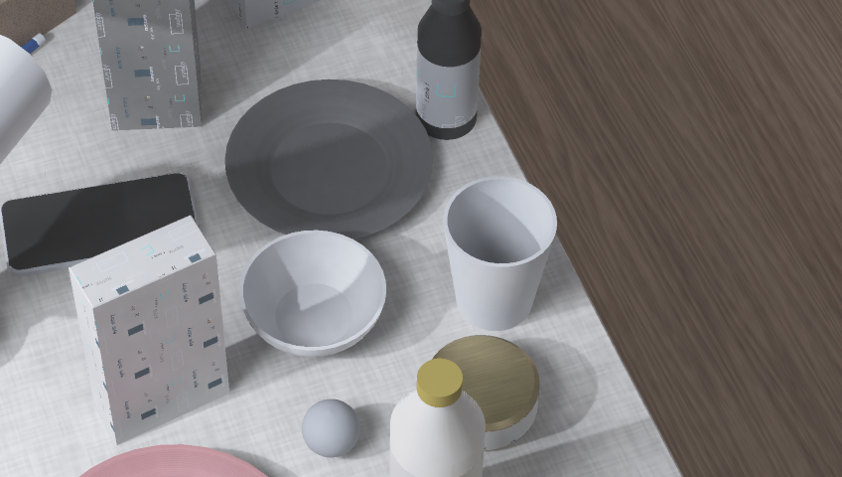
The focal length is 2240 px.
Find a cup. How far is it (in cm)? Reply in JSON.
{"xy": [497, 237], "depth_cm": 172.6}
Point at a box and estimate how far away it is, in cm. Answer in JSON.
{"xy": [152, 328], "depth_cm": 156.7}
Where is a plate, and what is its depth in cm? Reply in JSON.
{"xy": [329, 159], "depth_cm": 181.4}
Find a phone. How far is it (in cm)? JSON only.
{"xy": [88, 221], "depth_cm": 176.8}
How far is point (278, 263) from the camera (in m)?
1.732
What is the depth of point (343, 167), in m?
1.810
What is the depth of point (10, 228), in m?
1.763
